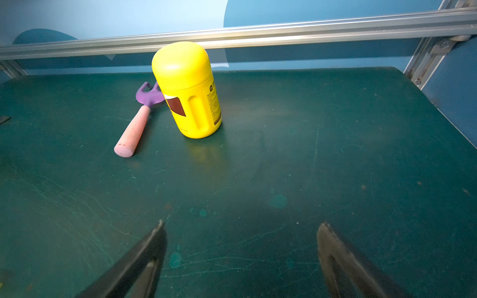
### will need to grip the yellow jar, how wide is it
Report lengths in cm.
Somewhere near 6.8 cm.

